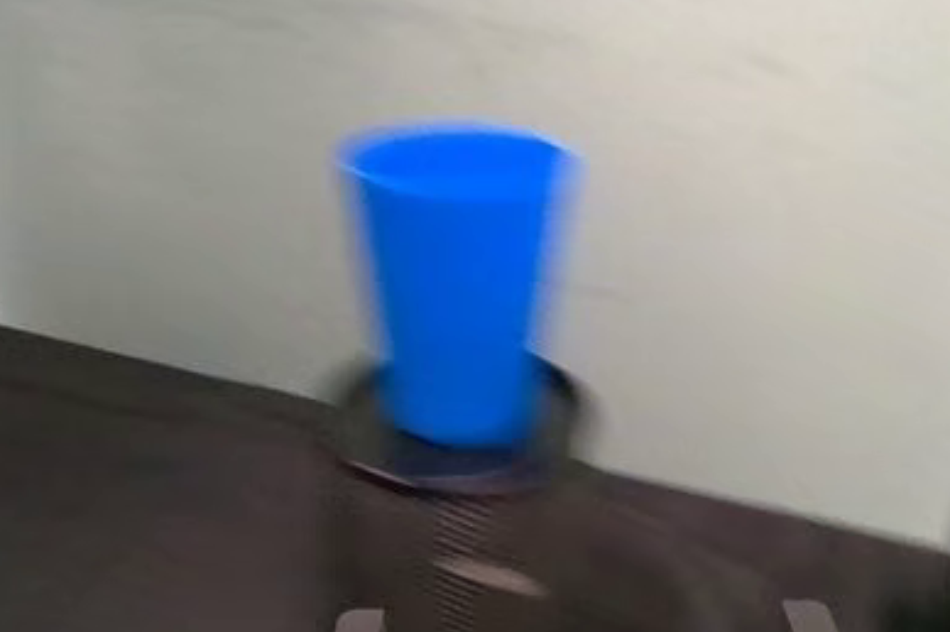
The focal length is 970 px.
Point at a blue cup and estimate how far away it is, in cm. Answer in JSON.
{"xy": [459, 199], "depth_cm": 24.1}
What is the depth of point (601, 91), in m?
0.676
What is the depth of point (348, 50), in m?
0.731
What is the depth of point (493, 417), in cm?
28.3
